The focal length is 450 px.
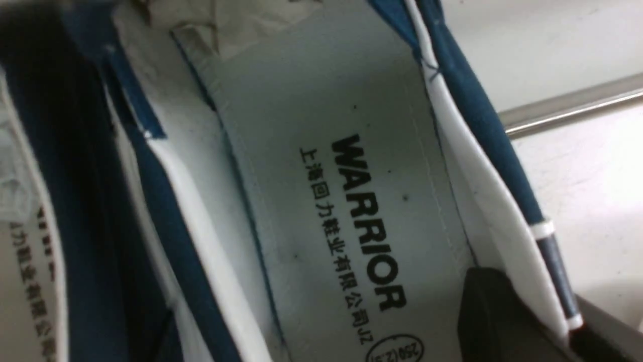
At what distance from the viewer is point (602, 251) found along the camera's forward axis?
9.15 inches

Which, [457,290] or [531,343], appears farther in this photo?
[457,290]

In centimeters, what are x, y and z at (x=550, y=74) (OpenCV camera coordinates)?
(12.1, -6.0, 24.3)

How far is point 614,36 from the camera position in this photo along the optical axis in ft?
0.794

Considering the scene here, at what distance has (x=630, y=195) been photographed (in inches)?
9.24

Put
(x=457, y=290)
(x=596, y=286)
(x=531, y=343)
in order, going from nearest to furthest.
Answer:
(x=531, y=343) → (x=457, y=290) → (x=596, y=286)

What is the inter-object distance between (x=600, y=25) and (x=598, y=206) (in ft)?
0.318

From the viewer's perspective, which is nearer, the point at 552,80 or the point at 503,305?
the point at 503,305

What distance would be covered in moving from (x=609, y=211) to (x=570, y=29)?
99mm

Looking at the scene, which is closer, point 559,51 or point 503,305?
point 503,305

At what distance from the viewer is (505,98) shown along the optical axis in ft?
0.798

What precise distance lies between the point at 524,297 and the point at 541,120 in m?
0.177

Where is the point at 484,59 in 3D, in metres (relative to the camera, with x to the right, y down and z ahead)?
(0.087, -0.069, 0.246)

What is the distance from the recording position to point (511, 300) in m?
0.097

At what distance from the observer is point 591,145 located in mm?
238

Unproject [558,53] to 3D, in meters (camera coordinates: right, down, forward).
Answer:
(0.126, -0.071, 0.244)

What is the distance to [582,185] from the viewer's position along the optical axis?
23.6cm

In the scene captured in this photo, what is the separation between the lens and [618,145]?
23.7 cm

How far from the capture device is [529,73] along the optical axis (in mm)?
244

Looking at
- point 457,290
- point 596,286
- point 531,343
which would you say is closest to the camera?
point 531,343

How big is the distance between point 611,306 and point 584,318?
6.89 inches

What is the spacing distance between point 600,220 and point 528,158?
0.156 ft
